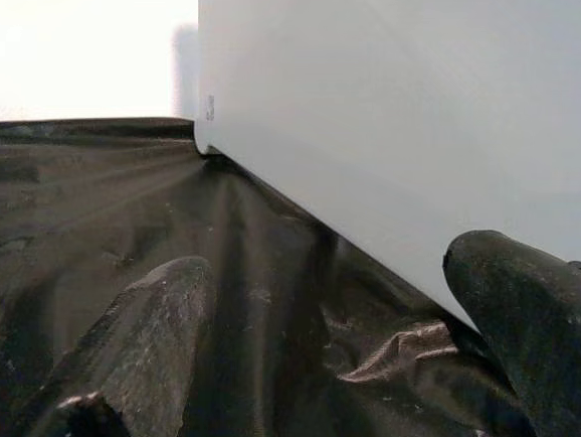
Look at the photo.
How far off is the surface at (274, 300) from whoever took this picture (centimeters)? Just the number.
Answer: 25.9
Depth check: which is nearer the camera, the surface at (322, 380) or the surface at (454, 286)?
Answer: surface at (454, 286)
Where along the depth axis is the surface at (189, 280), counting from the camera (centimeters)? Just the number.
Answer: 8.7
What's the depth to the surface at (105, 179) (centimeters)? Just the number.
Answer: 44.7
Please compute the straight-line distance between the surface at (189, 280) and the surface at (322, 380). Use centimeters. Just the number.
Answer: 14.5
Which is farther away in this picture, the surface at (580, 329) or the surface at (336, 428)?
Answer: surface at (336, 428)
What's the 3D distance the surface at (274, 300) to the surface at (580, 329) (centimeters)? Just the number.
Answer: 20.8
